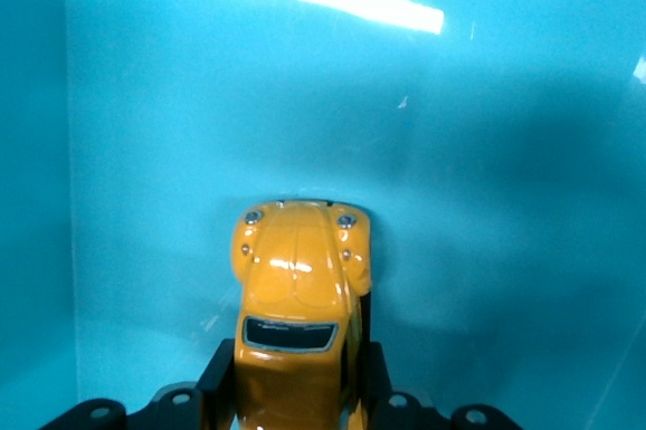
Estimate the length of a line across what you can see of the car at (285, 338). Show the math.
True span ~ 4.1 cm
Endpoints: (235, 338), (361, 338)
Span in the image = 361 - 235 = 126 px
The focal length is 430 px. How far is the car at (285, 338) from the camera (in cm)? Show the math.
Depth = focal length * true span / span in the image = 430 * 4.1 / 126 = 14.0 cm
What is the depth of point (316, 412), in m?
0.131
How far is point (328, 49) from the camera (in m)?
0.142
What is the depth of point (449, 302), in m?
0.164
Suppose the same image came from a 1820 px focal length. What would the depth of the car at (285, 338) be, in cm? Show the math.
Depth = focal length * true span / span in the image = 1820 * 4.1 / 126 = 59.2 cm
